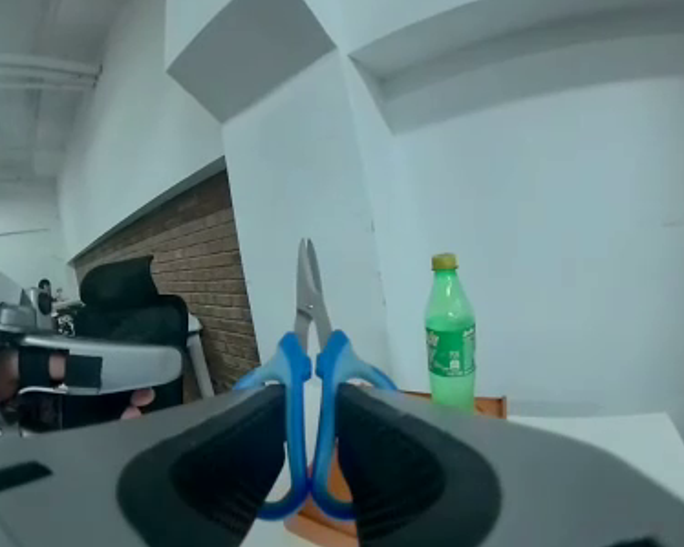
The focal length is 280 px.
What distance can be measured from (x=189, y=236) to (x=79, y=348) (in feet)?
4.129

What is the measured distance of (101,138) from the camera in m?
1.451

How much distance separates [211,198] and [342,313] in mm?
833

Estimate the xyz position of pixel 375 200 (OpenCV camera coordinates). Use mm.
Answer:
(66, -138, 512)

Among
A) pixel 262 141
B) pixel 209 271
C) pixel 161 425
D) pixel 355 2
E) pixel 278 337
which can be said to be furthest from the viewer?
pixel 209 271

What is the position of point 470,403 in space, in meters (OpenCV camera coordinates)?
(0.172, 0.172, 0.338)

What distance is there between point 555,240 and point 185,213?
1.399 metres

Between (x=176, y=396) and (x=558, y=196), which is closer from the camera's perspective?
(x=558, y=196)

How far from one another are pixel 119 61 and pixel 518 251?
7.644ft

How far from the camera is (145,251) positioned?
1547 mm

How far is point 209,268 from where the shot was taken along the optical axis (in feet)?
3.832

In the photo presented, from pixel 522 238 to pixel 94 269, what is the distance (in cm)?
131.0

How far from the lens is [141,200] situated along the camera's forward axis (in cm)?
116.6

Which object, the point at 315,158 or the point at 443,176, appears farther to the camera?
the point at 443,176

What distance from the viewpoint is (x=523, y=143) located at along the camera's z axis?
1.595ft

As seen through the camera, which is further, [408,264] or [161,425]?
[408,264]

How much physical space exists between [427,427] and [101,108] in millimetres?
2595

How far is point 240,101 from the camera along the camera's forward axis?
1.961 ft

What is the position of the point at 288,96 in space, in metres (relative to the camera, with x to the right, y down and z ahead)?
(-0.115, -0.397, 0.536)

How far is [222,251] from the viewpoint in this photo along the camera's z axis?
1.090 meters

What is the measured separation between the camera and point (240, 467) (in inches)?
3.08

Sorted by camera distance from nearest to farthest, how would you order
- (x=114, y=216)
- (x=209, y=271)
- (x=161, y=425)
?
(x=161, y=425)
(x=209, y=271)
(x=114, y=216)

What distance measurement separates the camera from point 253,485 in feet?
0.277
